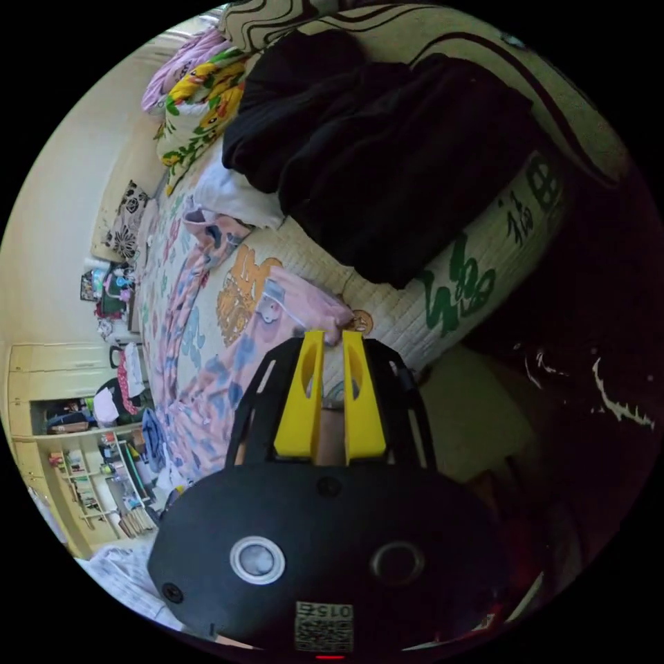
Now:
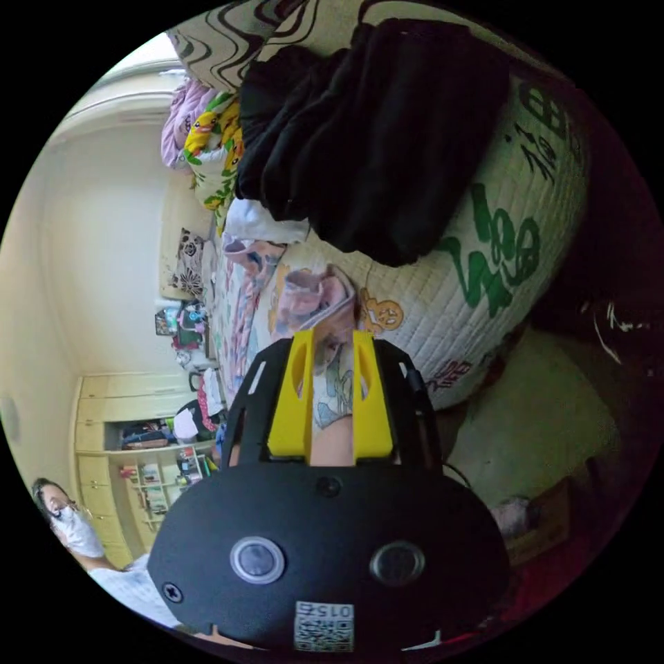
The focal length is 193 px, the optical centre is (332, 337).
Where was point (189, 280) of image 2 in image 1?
[123, 240]
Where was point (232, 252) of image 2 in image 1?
[191, 222]
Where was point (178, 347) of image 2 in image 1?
[100, 316]
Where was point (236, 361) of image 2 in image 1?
[169, 341]
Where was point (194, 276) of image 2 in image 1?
[129, 236]
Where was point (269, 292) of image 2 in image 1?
[223, 272]
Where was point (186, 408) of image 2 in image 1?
[106, 387]
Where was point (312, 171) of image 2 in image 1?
[341, 180]
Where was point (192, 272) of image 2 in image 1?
[128, 231]
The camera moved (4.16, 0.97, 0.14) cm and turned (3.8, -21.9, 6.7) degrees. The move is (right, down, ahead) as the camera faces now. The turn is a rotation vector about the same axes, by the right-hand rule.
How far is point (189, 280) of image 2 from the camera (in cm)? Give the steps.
Match in image 1: (123, 240)
Lens distortion: too large to triangulate
Depth by eye ≈ 136.0 cm
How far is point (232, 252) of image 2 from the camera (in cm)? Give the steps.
Match in image 1: (191, 222)
Lens distortion: too large to triangulate
Depth by eye ≈ 28.0 cm
